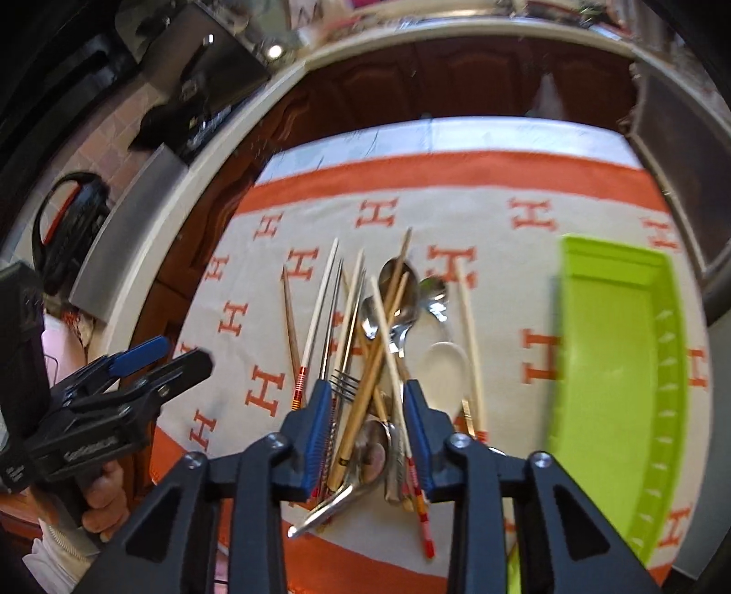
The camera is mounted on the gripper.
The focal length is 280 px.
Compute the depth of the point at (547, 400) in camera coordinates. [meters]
0.172 meters.
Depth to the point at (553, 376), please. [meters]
0.176 meters.
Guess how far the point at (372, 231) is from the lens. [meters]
0.299 meters.
